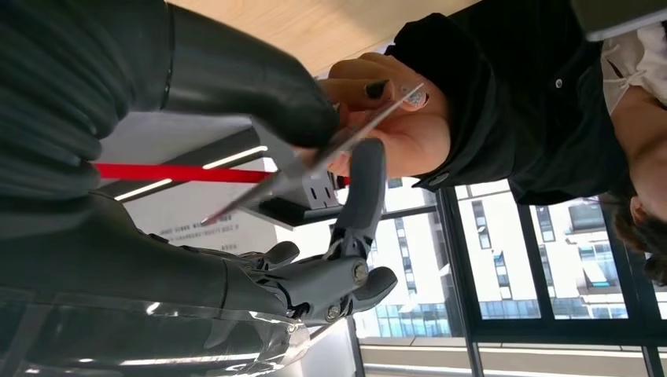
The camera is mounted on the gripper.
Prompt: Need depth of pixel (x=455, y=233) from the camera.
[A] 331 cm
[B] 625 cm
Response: [A] 331 cm

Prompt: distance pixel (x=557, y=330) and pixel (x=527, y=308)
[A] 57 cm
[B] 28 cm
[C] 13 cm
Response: [B] 28 cm

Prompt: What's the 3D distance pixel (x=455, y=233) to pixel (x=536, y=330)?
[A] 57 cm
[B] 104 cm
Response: [B] 104 cm

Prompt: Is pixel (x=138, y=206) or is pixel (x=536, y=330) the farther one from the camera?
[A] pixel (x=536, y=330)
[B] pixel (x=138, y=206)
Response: [B] pixel (x=138, y=206)

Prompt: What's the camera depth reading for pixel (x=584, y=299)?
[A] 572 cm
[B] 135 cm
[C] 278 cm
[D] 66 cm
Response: [C] 278 cm

